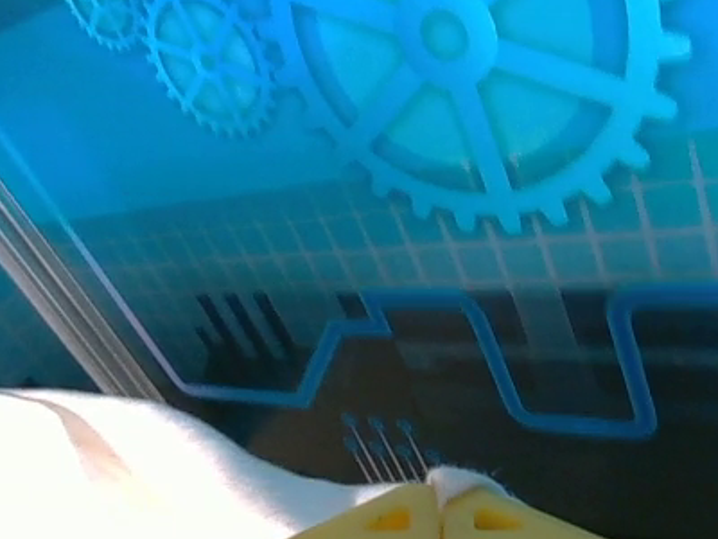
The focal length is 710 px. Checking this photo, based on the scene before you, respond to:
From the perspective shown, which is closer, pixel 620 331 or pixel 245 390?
pixel 620 331

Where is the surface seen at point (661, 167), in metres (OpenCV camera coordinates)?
(0.180, -0.061, 0.401)

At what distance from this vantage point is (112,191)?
2.353 ft

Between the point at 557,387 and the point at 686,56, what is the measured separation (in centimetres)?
29.1

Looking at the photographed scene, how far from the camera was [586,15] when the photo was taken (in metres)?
0.372

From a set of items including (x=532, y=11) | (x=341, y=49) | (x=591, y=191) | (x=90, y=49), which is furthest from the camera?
(x=90, y=49)

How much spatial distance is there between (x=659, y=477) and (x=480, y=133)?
1.070 feet

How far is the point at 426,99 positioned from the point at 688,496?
0.386m

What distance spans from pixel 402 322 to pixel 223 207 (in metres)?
0.190

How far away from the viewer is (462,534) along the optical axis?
7.6cm

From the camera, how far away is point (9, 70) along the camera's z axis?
26.76 inches

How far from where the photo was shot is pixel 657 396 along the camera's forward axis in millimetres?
508

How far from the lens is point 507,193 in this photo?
0.472 m

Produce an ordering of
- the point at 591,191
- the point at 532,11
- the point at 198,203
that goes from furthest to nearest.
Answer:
the point at 198,203, the point at 591,191, the point at 532,11

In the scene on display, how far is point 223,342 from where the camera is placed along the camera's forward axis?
30.96 inches

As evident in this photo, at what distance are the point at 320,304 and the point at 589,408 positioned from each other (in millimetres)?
257

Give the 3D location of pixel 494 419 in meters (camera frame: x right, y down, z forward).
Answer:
(0.122, 0.135, 0.625)

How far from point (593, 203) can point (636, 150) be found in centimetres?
5.0

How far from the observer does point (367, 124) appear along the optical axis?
1.639 ft

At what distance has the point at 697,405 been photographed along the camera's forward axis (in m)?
0.492

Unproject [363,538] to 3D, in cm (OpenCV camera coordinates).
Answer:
(0.1, 2.9, 7.6)

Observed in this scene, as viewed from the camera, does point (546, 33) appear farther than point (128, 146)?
No
